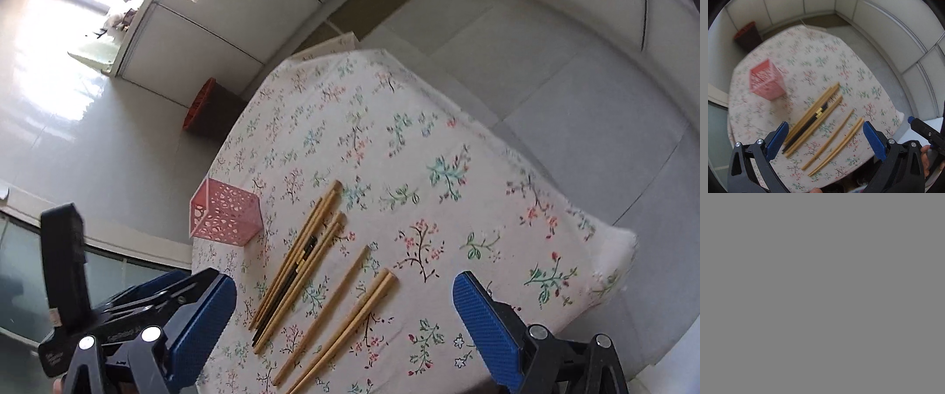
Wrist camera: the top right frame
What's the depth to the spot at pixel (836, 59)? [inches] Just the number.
13.4
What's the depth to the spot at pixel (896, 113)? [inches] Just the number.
11.0
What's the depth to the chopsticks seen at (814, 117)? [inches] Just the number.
10.4
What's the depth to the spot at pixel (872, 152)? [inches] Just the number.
9.3
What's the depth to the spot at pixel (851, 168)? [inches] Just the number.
8.5
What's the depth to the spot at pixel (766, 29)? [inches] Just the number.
26.3
